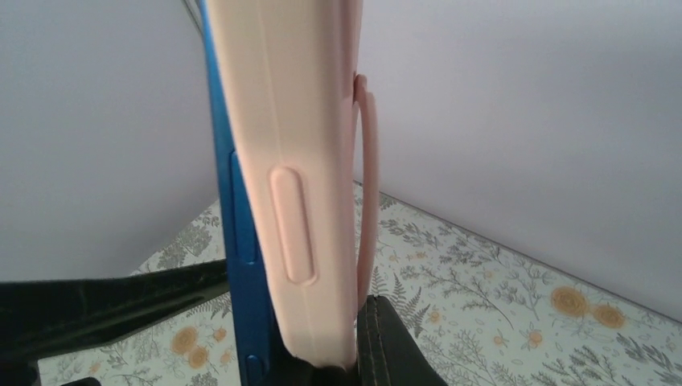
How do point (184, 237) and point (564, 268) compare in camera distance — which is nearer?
point (564, 268)

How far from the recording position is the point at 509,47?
0.307m

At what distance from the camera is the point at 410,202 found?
1.923 feet

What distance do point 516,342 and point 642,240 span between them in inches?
6.77

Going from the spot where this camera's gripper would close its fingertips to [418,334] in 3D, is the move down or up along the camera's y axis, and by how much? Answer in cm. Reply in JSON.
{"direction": "down", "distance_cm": 14.2}

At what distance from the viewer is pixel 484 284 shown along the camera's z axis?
0.462 meters

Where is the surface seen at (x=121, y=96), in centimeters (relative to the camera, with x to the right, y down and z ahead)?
(-36.5, -16.5, 56.5)

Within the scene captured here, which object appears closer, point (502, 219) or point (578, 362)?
point (578, 362)

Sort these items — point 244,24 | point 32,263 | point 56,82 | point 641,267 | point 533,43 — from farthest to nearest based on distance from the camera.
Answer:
point 32,263 → point 56,82 → point 641,267 → point 533,43 → point 244,24

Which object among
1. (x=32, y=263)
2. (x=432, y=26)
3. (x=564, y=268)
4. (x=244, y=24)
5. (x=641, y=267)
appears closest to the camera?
(x=244, y=24)

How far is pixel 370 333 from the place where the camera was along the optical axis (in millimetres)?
71

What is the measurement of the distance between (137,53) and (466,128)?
0.528 meters

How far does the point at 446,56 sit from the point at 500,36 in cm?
6.0

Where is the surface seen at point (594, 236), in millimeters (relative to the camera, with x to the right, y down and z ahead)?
(286, 46, 387)

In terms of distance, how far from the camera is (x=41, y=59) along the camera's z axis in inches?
18.79

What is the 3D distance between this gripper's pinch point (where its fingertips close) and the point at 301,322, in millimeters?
45

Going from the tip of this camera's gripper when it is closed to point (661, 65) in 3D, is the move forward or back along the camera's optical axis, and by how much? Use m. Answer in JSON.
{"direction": "forward", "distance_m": 0.151}

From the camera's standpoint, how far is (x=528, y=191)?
1.334 feet

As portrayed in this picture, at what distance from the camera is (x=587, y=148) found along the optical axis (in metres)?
0.323

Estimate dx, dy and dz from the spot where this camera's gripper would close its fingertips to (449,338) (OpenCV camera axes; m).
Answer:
(0.130, 0.143, 0.330)

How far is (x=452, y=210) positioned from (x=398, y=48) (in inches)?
10.08

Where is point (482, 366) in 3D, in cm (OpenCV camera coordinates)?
(16.2, 19.7, 39.6)

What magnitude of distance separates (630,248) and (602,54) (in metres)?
0.222

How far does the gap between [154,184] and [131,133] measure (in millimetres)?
106

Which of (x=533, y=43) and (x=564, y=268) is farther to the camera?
(x=564, y=268)

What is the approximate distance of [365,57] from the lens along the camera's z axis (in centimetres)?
43.3

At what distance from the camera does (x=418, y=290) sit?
478 millimetres
